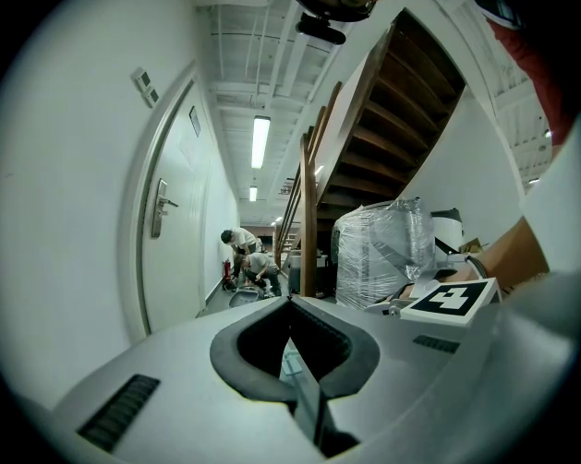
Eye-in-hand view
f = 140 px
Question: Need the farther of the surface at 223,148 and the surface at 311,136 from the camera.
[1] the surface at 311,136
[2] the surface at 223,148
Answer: [2] the surface at 223,148

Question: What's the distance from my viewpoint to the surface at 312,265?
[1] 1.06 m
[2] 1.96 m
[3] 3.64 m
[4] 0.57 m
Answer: [2] 1.96 m

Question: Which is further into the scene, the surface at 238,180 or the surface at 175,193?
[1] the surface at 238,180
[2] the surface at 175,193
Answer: [1] the surface at 238,180

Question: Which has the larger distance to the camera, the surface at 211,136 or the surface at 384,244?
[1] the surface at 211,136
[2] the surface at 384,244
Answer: [1] the surface at 211,136

